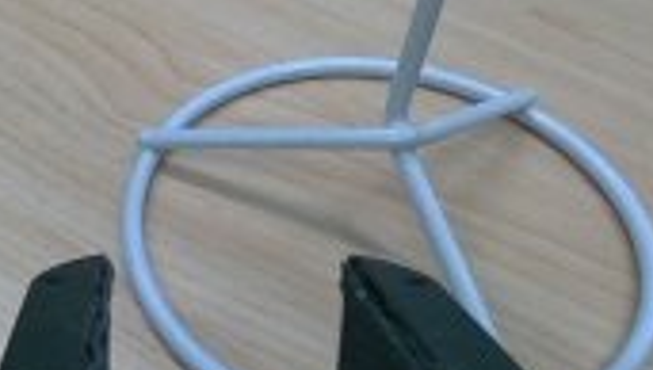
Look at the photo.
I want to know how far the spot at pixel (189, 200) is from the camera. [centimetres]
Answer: The camera is 22.1 centimetres from the spot at pixel (189, 200).
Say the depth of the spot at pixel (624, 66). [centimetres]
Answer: About 29.2 centimetres.
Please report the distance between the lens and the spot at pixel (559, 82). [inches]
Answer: Roughly 11.1 inches from the viewpoint.
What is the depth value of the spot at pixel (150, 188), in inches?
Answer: Roughly 8.7 inches.
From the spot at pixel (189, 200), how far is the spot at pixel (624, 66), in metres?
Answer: I'd say 0.152 metres.
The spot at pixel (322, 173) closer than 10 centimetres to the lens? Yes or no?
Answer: No.
